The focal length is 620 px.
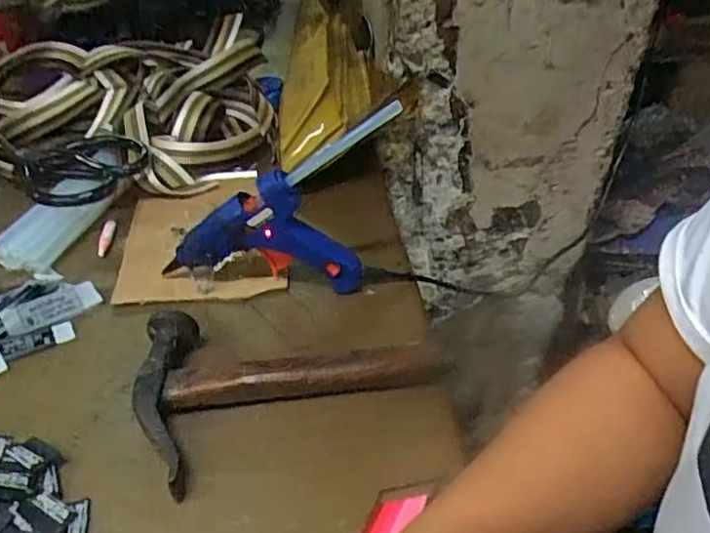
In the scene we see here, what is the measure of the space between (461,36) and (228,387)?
32.0 centimetres

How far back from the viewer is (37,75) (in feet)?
2.506

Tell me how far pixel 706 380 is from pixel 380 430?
189 mm

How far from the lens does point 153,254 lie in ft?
1.634

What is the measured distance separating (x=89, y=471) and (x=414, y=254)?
399 millimetres

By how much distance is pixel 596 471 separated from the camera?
28.6 centimetres

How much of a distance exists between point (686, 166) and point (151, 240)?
0.645 metres

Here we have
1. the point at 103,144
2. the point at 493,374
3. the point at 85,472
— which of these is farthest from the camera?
the point at 493,374

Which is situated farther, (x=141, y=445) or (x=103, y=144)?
(x=103, y=144)

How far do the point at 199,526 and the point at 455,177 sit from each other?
37.7 centimetres

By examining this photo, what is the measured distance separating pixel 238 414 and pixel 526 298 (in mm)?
398

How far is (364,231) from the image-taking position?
523mm

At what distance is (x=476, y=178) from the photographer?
570 millimetres

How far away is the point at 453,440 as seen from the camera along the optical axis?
36.3cm

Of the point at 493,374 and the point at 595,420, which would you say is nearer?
the point at 595,420

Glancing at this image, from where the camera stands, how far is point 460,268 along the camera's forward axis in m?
0.637

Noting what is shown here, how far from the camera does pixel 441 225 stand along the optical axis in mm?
608

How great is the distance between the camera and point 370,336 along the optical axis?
1.475 feet

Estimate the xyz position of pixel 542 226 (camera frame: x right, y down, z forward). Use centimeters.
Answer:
(18.5, -3.9, 61.2)

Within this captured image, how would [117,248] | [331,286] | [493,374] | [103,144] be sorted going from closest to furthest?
[331,286]
[117,248]
[103,144]
[493,374]

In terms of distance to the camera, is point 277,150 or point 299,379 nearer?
point 299,379

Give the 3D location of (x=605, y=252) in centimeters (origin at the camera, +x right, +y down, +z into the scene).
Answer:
(31.8, -1.8, 79.1)

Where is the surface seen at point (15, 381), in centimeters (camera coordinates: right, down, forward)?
(-21.7, 7.3, 39.7)
